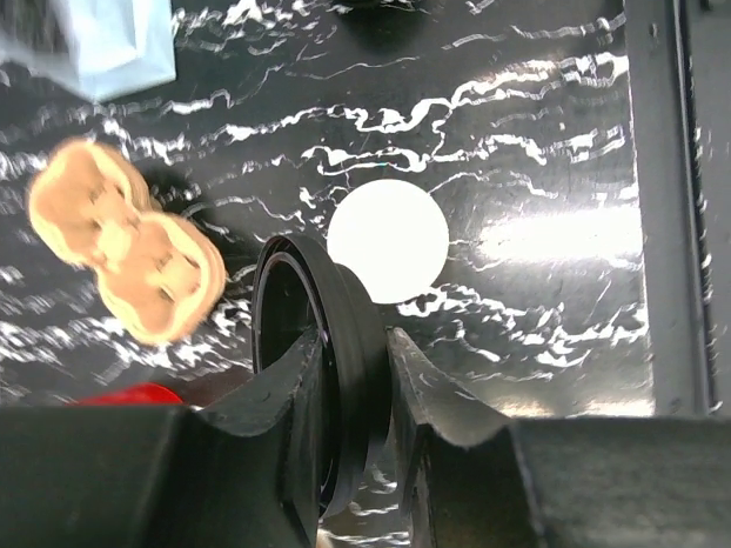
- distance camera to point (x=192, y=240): 0.402m.
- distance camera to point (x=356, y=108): 0.434m.
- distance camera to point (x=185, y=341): 0.478m.
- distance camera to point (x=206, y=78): 0.478m.
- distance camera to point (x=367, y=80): 0.431m.
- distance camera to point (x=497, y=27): 0.401m.
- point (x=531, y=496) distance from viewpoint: 0.039m.
